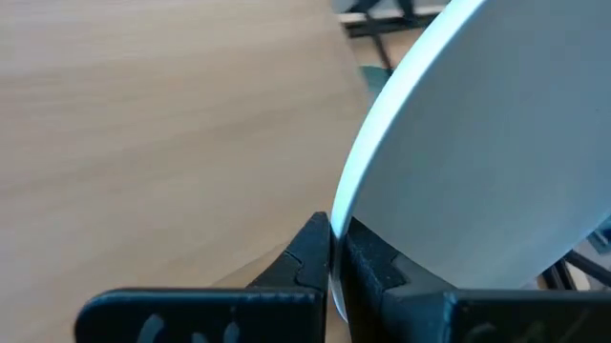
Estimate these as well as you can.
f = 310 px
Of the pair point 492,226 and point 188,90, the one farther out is point 188,90.
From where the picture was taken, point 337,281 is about 0.09 meters away.
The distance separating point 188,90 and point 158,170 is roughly 0.06 meters.
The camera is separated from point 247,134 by 0.22 meters.
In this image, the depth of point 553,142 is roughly 0.13 meters.
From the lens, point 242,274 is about 0.20 meters away.
